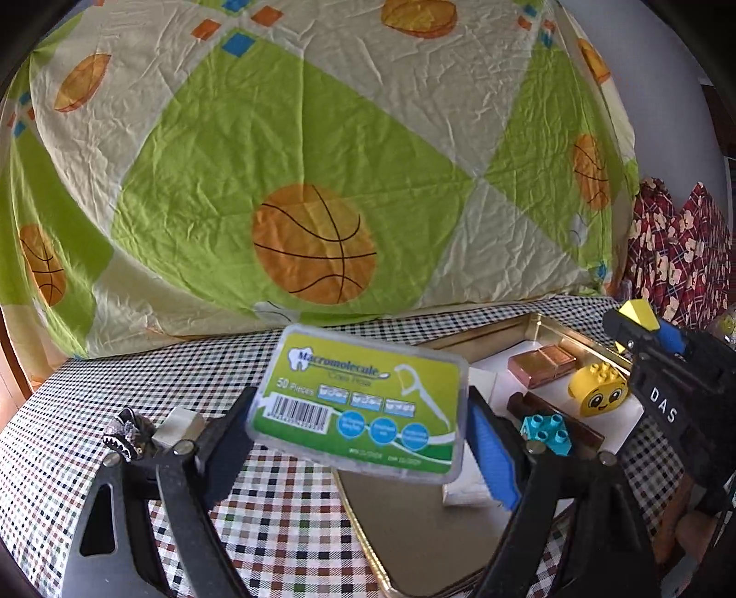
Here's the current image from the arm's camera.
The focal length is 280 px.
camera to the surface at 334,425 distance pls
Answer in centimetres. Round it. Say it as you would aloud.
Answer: nine centimetres
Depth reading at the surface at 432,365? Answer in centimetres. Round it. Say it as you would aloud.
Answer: ten centimetres
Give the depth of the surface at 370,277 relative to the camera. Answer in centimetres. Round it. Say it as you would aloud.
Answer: thirty-seven centimetres
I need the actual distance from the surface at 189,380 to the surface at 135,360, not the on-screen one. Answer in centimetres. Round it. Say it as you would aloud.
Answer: sixteen centimetres
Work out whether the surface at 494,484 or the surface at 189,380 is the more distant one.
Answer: the surface at 189,380
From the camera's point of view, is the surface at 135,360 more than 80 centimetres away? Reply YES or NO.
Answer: NO
